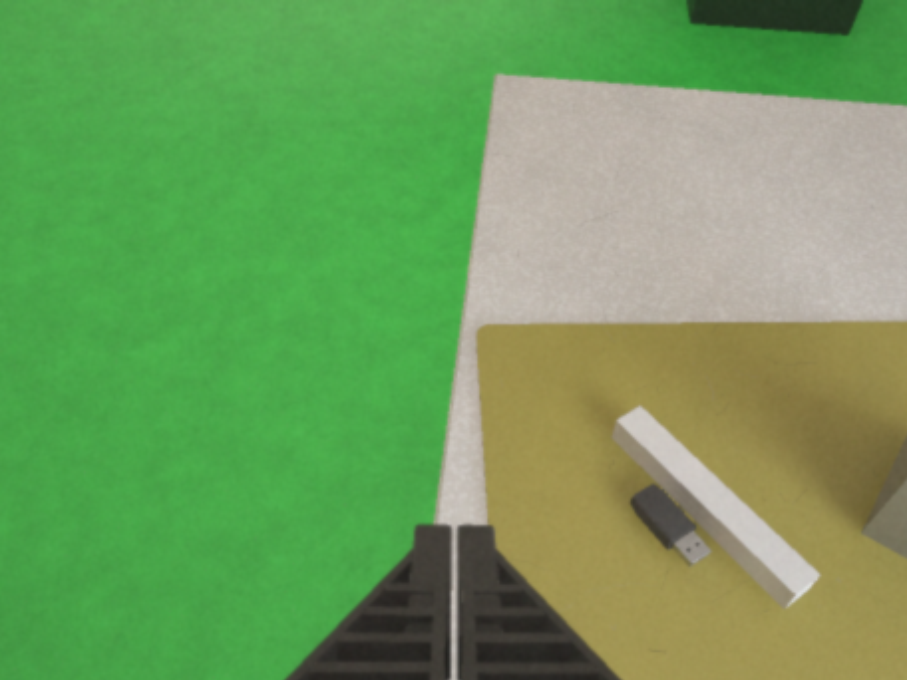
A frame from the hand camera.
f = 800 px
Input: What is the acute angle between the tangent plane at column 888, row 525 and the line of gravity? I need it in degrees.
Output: 0
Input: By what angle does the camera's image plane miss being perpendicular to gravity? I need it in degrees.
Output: 42
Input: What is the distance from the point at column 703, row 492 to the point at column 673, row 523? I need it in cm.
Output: 2.1
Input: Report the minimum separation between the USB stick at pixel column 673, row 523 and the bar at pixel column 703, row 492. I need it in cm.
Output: 0.6
